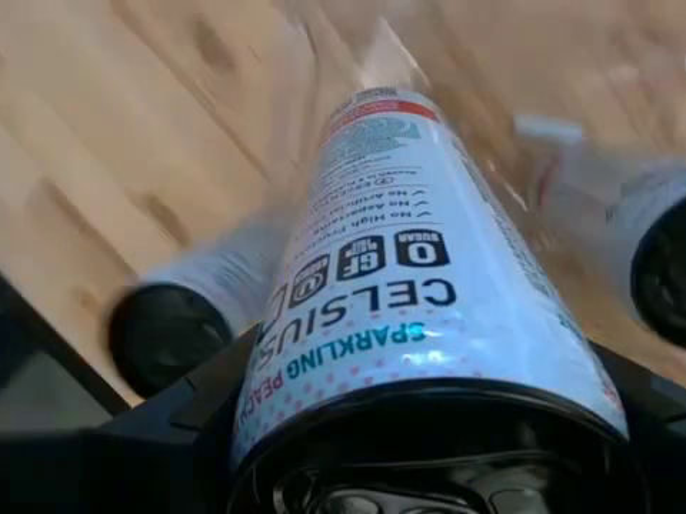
What's the z-distance of the spot at pixel (x=50, y=210) from the camera?
A. 35.0 centimeters
B. 24.1 centimeters

A.

Is the spot at pixel (x=618, y=120) at less than 66 centimeters from the camera?
A. No
B. Yes

B.

Farther one, the soda can near (x=395, y=271) or the spot at pixel (x=418, y=159)?
A. the spot at pixel (x=418, y=159)
B. the soda can near (x=395, y=271)

A.

